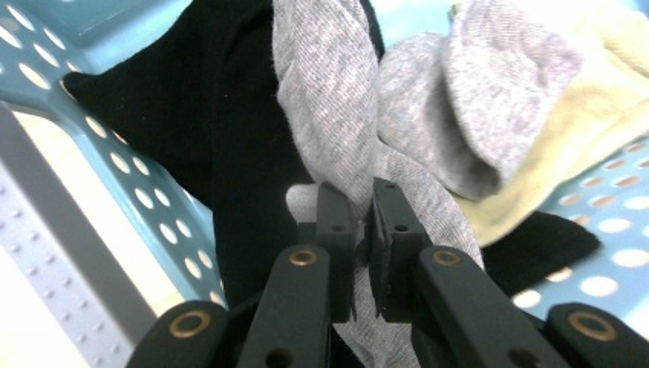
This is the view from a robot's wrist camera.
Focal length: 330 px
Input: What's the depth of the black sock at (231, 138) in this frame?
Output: ~140 mm
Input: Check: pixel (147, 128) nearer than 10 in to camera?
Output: yes
